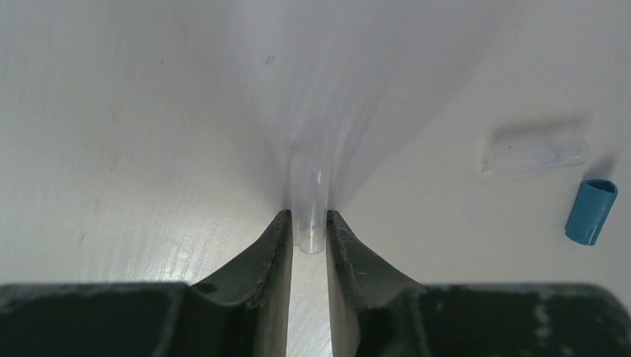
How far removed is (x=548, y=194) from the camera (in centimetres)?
16.2

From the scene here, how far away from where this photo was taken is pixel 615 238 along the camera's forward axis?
18.1cm

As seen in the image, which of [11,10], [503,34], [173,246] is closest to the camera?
[11,10]

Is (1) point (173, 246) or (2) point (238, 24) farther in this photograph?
(1) point (173, 246)

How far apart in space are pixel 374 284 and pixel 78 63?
110 millimetres

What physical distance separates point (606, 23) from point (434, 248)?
10.8 cm

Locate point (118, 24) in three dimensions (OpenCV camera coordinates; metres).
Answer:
(-0.060, -0.047, 0.107)

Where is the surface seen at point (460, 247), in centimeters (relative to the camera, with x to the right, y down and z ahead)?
(6.8, 3.3, 17.1)

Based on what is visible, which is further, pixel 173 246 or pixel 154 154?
pixel 173 246

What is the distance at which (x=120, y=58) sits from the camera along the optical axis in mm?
112

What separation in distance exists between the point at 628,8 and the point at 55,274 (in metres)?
0.24

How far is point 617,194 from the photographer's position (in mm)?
167

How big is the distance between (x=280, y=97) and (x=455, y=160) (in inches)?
2.96

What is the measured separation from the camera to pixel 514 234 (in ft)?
0.56

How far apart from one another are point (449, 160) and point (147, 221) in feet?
0.41

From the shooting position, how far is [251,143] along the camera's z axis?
0.13 meters

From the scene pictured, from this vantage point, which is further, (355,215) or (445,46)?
(355,215)

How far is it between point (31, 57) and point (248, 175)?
0.253 ft

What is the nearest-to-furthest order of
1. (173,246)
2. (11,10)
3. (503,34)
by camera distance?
1. (11,10)
2. (503,34)
3. (173,246)

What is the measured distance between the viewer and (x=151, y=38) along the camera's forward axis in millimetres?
110

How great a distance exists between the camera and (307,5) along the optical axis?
0.11 metres

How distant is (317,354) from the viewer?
199 mm

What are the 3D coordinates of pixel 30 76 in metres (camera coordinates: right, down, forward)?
(-0.090, -0.032, 0.112)
